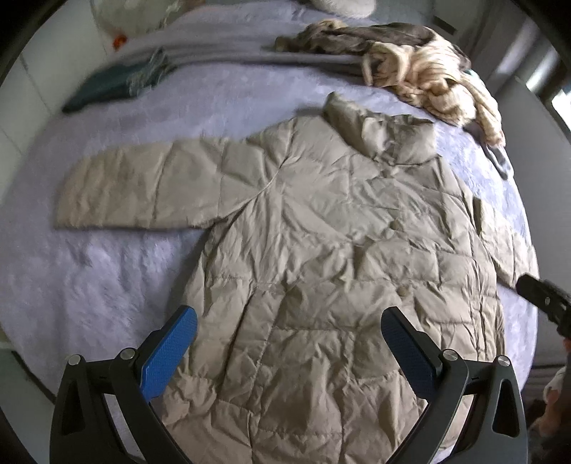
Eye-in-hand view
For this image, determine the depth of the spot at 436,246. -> Roughly 0.280 m
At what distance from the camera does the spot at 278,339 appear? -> Roughly 0.223 m
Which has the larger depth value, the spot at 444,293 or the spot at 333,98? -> The spot at 333,98
